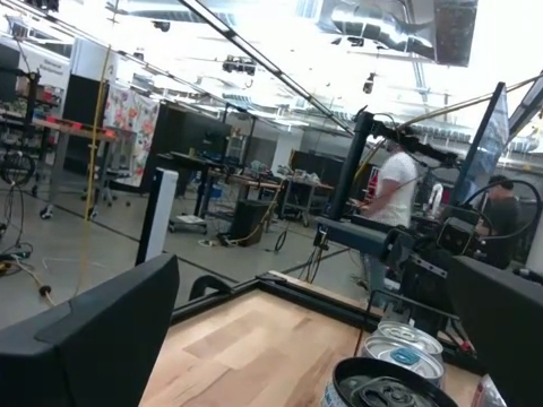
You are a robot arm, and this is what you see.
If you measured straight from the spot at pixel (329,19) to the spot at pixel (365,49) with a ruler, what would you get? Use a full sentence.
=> In the real scene, the spot at pixel (329,19) and the spot at pixel (365,49) are separated by 91.4 cm, point to point.
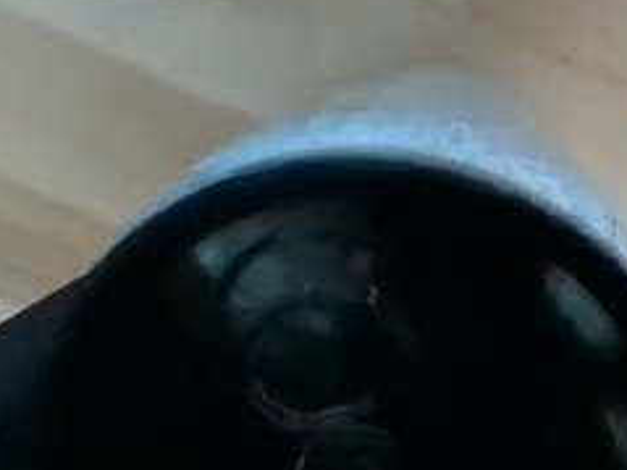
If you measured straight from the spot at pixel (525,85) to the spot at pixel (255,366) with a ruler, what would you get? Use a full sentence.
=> In the real scene, the spot at pixel (525,85) and the spot at pixel (255,366) are separated by 15.1 cm, point to point.
